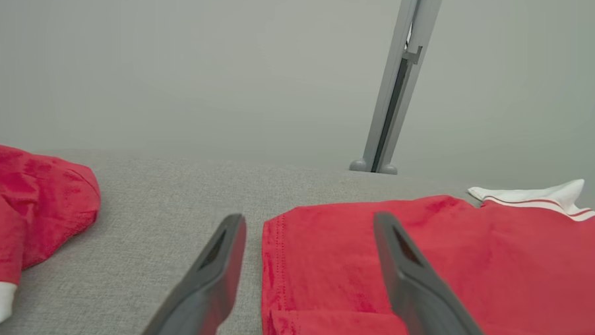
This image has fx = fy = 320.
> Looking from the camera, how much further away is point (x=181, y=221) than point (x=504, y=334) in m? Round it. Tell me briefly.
Estimated 0.10 metres.
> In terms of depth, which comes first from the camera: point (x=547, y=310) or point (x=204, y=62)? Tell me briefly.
Point (x=547, y=310) is closest.
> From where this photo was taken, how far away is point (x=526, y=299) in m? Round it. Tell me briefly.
I'd estimate 0.22 metres.
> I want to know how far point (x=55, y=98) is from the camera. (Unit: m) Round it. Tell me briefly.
Estimated at 0.70 metres.
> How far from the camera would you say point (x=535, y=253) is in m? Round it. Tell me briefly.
Maybe 0.27 metres.
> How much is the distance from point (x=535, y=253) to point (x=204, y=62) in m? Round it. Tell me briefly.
They're about 0.63 metres apart.
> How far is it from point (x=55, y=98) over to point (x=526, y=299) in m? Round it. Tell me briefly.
Roughly 0.86 metres.
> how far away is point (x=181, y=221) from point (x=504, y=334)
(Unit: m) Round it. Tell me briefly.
~0.26 metres
